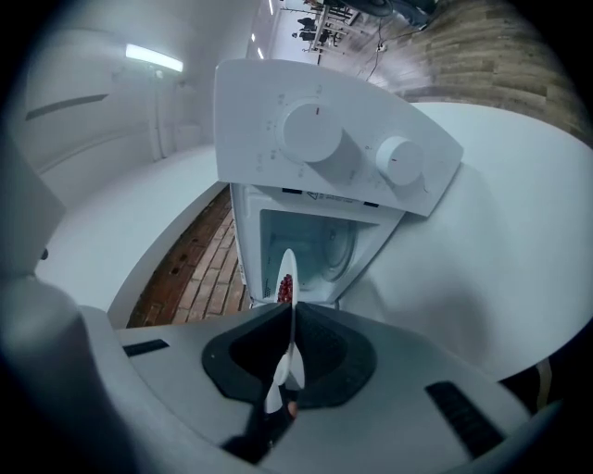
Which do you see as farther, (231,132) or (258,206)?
(258,206)

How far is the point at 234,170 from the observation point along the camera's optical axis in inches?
3.96

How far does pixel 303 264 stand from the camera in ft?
1.57

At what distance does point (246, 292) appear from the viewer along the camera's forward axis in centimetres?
48.6

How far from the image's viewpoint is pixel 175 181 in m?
0.81

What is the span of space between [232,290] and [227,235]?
0.32m

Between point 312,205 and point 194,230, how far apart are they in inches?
30.69

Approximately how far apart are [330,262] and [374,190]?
0.28 metres

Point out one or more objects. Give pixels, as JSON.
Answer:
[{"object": "plate", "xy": [287, 264]}]

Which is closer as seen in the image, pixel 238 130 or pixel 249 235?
pixel 238 130

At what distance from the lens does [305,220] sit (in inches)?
20.02

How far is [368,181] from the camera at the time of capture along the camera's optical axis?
111mm

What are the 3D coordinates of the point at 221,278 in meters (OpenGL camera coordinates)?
(-0.295, -0.169, -0.511)

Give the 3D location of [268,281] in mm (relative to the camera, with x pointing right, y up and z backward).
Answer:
(-80, -134, -392)

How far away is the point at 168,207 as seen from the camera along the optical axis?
567 mm

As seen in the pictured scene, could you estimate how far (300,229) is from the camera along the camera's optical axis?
1.768ft

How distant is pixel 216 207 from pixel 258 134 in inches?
37.48

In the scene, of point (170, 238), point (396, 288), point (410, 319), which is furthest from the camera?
point (170, 238)
